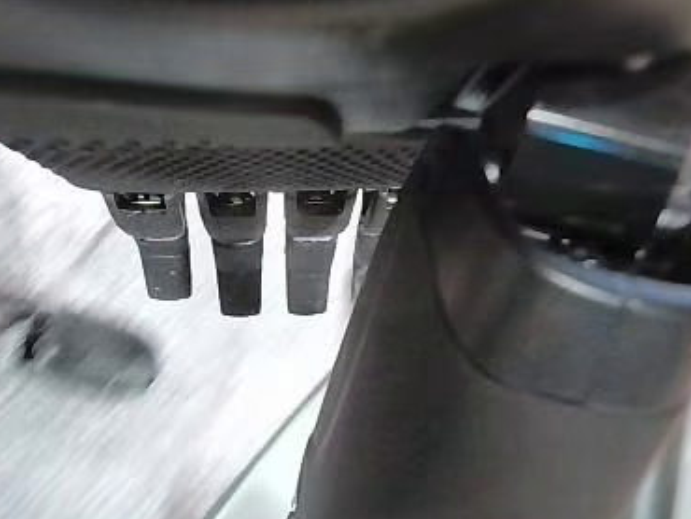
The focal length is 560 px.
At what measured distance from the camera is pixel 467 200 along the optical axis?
5.5 cm

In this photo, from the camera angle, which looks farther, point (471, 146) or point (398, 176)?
point (398, 176)

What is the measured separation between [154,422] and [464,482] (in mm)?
493

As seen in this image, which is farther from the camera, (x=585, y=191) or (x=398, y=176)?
(x=398, y=176)

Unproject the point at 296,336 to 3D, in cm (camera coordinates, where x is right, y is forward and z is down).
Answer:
(-5.0, 55.9, 7.8)

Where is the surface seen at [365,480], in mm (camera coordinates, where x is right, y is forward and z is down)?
(2, 64, 26)

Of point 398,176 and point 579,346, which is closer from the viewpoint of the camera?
point 579,346

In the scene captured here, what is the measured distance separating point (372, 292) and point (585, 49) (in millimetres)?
29

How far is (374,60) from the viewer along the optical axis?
0.179ft

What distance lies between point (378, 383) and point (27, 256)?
501 millimetres

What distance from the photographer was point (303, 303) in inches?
7.30

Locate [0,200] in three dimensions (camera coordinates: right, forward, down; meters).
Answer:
(-0.297, 0.473, -0.052)

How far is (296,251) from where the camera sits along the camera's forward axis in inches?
6.53

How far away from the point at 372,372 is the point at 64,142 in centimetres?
4.5

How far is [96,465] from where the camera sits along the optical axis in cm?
47.3

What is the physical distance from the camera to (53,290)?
479mm

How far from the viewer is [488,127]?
0.196 feet

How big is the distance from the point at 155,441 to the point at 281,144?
1.615 ft

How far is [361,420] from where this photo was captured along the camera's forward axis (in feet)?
0.209

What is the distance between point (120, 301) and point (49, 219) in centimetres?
9.3

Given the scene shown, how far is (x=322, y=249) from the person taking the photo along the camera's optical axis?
164mm
